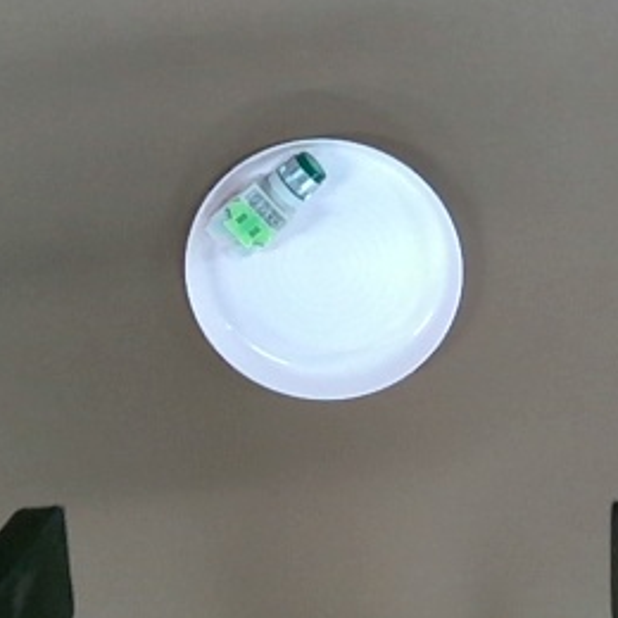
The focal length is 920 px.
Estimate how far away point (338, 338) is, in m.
0.640
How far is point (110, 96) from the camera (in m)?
0.599
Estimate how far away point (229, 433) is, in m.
0.664
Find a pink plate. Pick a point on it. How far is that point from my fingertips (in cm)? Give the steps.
Where the fingertips would meet: pixel (339, 521), depth ≈ 16.4 cm
Pink plate: pixel (360, 303), depth ≈ 63.4 cm
Ahead = object depth - fingertip depth = 63.4 - 16.4 = 47.0 cm
Right of the fingertips ≈ -1.6 cm
Down from the fingertips ≈ 2.0 cm
Straight-line distance = sqrt(ahead^2 + right^2 + down^2) = sqrt(47.0^2 + (-1.6)^2 + 2.0^2) = 47.1 cm
